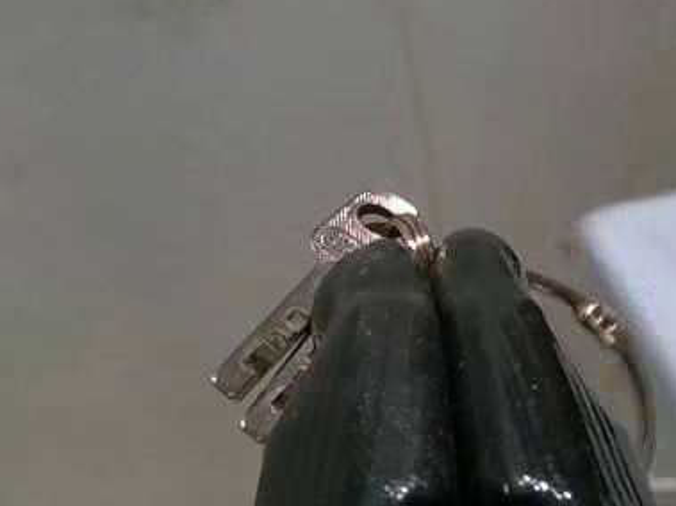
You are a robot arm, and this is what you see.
I want the one farther from the camera, point (464, 421) or the keys near (293, 328).
the keys near (293, 328)
Taking 9 centimetres as the threshold, is point (339, 335) beyond it from the camera? (yes/no)
no
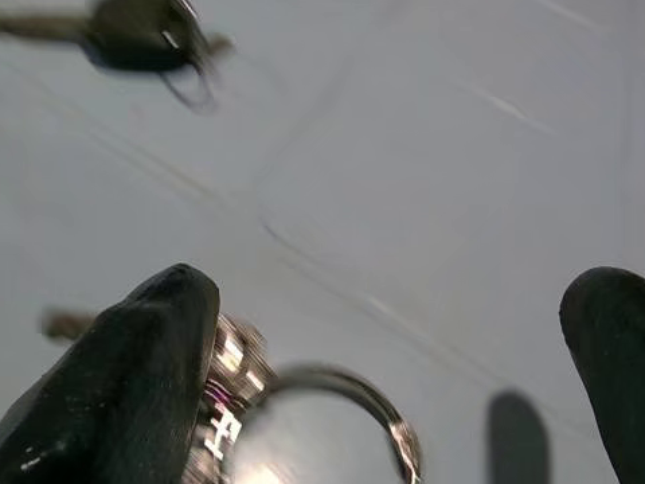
I want the one farther from the camera, point (212, 445) or point (320, 248).
point (320, 248)
Taking 30 centimetres as the threshold, is point (204, 239) beyond it from the camera? (yes/no)
no
